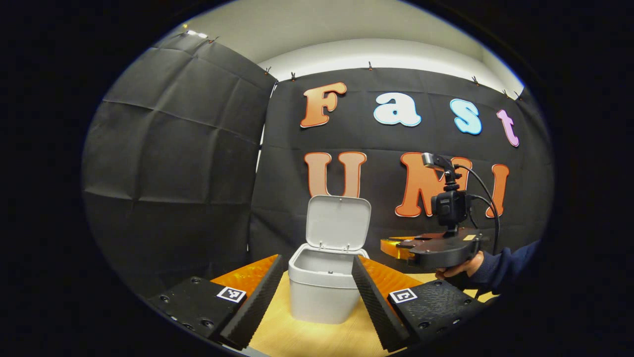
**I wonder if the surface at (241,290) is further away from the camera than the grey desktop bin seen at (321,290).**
no

